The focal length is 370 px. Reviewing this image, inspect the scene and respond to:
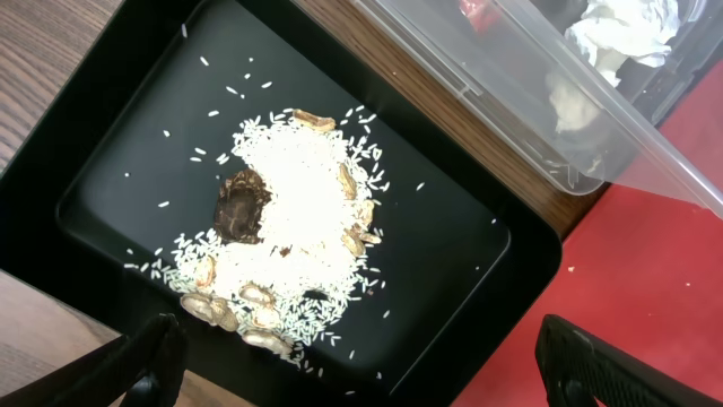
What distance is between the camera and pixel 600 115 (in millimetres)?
163

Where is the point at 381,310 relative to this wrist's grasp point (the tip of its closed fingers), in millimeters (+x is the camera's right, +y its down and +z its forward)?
(14, 39, 157)

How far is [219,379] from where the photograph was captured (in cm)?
20.9

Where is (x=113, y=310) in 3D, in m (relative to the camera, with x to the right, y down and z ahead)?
(-0.133, 0.056, 0.194)

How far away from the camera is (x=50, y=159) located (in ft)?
0.601

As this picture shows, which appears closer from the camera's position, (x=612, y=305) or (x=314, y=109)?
(x=314, y=109)

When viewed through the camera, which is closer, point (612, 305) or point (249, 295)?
point (249, 295)

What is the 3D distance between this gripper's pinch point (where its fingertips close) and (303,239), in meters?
0.137

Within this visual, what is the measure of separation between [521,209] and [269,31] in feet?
0.593

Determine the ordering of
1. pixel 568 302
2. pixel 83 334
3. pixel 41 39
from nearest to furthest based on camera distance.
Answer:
pixel 41 39 < pixel 83 334 < pixel 568 302

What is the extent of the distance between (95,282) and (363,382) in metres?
0.181

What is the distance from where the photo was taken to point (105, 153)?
207 mm

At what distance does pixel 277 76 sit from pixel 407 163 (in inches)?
3.73

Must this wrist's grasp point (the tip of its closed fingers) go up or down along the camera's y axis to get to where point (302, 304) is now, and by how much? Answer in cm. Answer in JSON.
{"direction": "down", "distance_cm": 3.2}

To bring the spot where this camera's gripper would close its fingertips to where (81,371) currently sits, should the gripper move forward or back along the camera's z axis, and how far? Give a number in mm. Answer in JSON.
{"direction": "back", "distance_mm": 31}

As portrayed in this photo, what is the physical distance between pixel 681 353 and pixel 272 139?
369mm

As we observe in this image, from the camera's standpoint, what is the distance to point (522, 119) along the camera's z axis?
0.236 m

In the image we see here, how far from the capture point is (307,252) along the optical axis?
230 millimetres

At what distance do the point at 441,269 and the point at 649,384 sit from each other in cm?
19.5

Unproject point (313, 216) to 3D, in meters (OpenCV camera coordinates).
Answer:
(-0.030, 0.007, 0.226)

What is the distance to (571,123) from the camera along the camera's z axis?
0.211 metres

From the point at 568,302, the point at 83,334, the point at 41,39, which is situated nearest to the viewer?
the point at 41,39

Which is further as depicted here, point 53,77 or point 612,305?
point 612,305

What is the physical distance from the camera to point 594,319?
282 mm

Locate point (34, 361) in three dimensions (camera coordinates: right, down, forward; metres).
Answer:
(-0.200, 0.095, 0.222)

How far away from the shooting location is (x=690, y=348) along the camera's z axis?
303 millimetres

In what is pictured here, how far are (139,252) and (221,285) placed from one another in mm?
52
